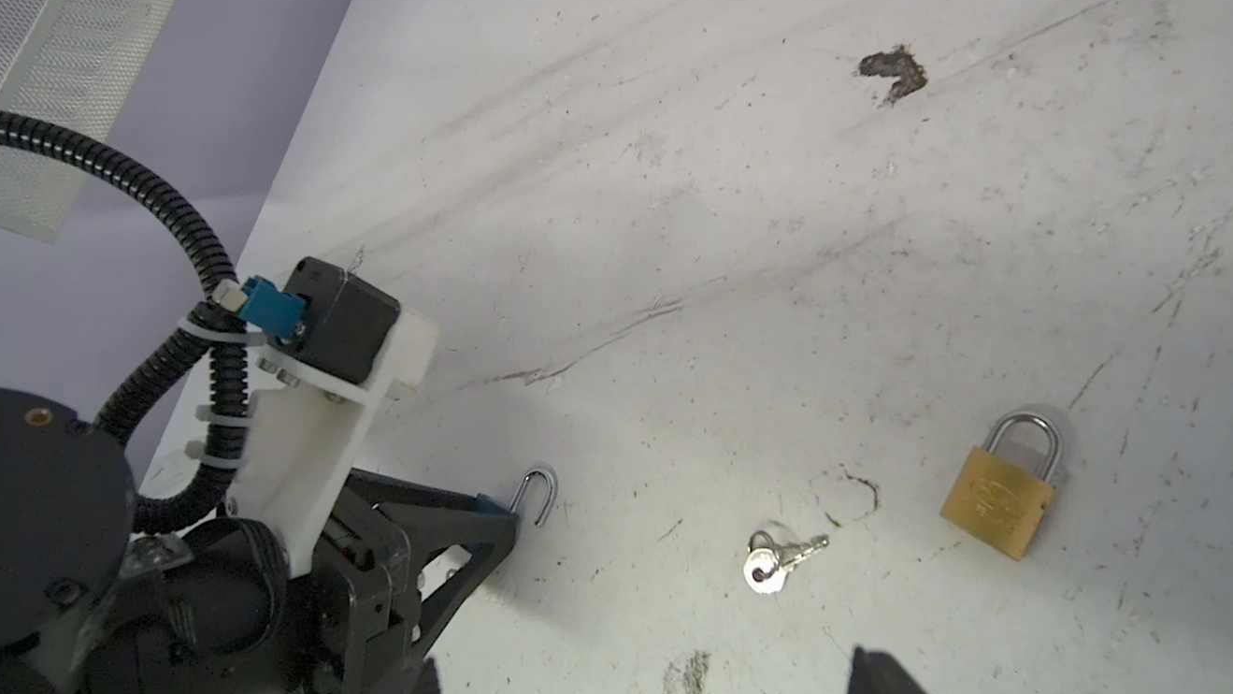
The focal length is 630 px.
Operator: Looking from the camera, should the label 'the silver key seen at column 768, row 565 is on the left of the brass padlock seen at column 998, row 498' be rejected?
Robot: no
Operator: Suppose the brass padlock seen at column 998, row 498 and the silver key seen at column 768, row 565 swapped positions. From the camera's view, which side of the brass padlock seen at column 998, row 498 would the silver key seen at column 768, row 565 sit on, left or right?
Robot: right
